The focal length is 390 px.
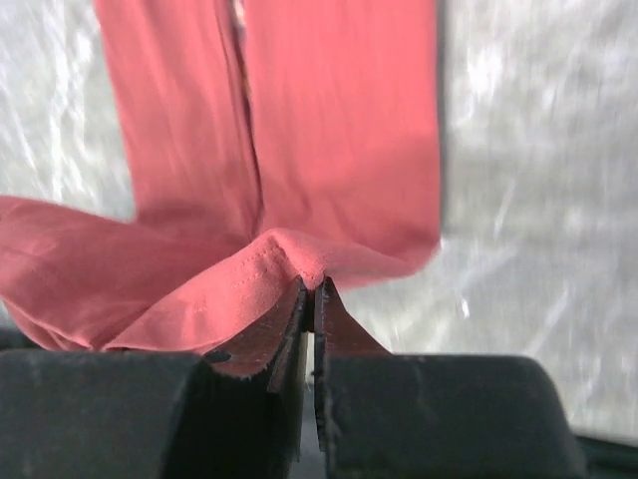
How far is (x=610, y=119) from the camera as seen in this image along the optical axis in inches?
7.50

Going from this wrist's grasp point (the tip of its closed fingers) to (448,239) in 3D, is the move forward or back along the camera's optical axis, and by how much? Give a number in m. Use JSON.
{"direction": "forward", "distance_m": 0.086}

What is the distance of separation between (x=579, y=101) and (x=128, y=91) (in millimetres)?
297

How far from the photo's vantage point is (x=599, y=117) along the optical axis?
19.2cm

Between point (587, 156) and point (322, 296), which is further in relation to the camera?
point (587, 156)

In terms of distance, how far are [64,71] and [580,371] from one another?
432 mm

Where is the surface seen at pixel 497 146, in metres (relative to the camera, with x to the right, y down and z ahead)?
(0.093, -0.050, 0.212)

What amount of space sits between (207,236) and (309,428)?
6.58 inches

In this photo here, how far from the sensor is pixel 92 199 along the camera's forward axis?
34.3cm

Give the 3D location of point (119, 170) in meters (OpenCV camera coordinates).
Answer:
(-0.172, -0.056, 0.322)

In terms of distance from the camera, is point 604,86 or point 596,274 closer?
point 604,86

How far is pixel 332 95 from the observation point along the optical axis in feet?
0.778

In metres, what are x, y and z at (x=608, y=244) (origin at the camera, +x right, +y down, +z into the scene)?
(0.148, 0.004, 0.204)

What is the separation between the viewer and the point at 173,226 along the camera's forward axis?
0.299 m

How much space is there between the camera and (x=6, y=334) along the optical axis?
1.471 ft

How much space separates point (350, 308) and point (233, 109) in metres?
0.158

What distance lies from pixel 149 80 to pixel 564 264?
299 millimetres

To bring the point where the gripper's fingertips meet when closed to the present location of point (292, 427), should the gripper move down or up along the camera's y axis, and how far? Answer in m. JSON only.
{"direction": "down", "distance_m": 0.031}

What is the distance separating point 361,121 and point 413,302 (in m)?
0.119

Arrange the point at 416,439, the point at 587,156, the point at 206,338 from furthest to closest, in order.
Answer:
the point at 587,156, the point at 206,338, the point at 416,439

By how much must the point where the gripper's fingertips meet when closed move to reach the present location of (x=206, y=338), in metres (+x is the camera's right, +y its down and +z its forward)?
(-0.047, 0.026, 0.021)

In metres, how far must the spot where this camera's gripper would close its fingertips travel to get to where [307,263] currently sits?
0.014

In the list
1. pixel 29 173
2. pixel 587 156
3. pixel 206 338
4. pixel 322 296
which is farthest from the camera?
pixel 29 173

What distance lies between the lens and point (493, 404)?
1.23 inches

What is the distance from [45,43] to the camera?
31.8 centimetres

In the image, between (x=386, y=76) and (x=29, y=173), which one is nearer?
(x=386, y=76)

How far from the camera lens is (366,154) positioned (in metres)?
0.237
